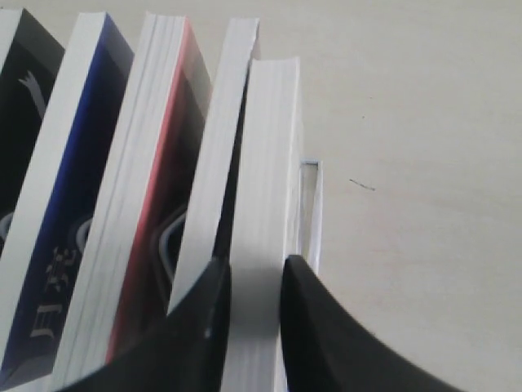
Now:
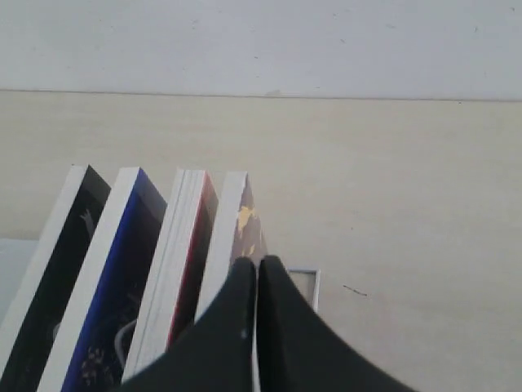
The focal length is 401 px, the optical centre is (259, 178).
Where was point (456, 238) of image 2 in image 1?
[482, 128]
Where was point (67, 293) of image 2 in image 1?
[13, 179]
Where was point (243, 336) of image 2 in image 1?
on the gripper
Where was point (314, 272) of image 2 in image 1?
[316, 163]
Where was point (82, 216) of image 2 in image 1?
[23, 80]
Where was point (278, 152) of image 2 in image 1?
[281, 24]
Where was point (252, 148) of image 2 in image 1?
[250, 18]
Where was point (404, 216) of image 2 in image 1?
[425, 103]
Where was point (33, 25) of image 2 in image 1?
out of view
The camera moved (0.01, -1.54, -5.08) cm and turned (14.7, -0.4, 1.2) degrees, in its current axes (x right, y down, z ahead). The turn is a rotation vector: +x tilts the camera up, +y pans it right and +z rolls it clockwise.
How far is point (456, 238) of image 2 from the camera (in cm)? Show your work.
Same point in image 1: (482, 128)
Lens distortion: small
With the camera's turn undone = (482, 128) rotated by (-14.7, 0.4, -1.2) degrees = (486, 227)
Parallax in x = 486 - 456 = 30 px
Pixels from centre = 486 - 259 = 227 px
Depth = (focal length * move right - pixels from centre * move ahead) / parallax = (401 * 0.01 - 227 * (-5.08)) / 30 = (4.01 - (-1153.16)) / 30 = 1157.17 / 30 = 38.6 cm
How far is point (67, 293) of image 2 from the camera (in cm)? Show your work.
Same point in image 1: (13, 179)
Lens distortion: small
With the camera's turn undone = (13, 179) rotated by (-14.7, 0.4, -1.2) degrees = (9, 289)
Parallax in x = 9 - 67 = -58 px
Pixels from centre = 9 - 259 = -250 px
Depth = (focal length * move right - pixels from centre * move ahead) / parallax = (401 * 0.01 - (-250) * (-5.08)) / (-58) = (4.01 - 1270) / (-58) = -1265.99 / (-58) = 21.8 cm
